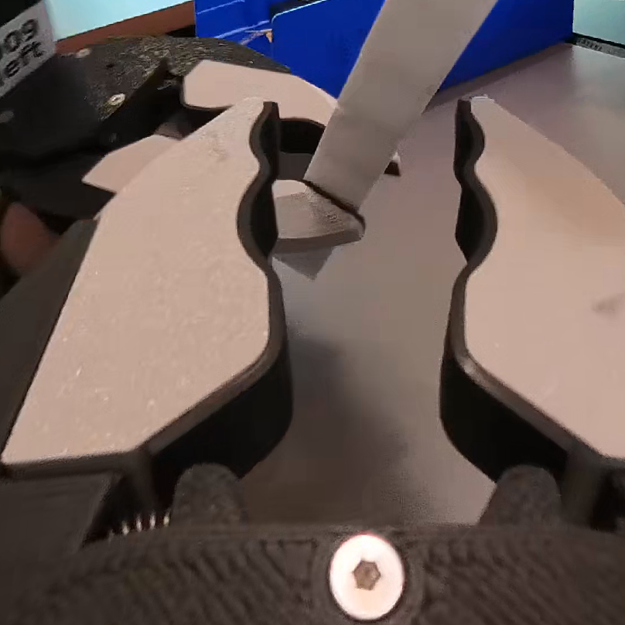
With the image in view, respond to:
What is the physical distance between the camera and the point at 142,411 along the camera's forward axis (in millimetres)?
74

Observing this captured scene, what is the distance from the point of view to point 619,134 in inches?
14.06

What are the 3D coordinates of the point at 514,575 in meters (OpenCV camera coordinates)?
(0.017, 0.020, 0.056)

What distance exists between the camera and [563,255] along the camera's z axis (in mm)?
85

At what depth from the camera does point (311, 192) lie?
0.183 m

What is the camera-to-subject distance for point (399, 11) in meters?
0.117

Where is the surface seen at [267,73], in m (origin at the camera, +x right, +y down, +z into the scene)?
(-0.017, -0.089, 0.218)

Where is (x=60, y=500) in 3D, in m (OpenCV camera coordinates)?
(-0.023, 0.016, 0.068)

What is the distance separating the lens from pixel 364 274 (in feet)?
1.050

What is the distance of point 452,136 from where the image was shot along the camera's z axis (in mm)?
405

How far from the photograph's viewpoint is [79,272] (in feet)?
0.289

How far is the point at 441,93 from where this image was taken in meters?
0.463
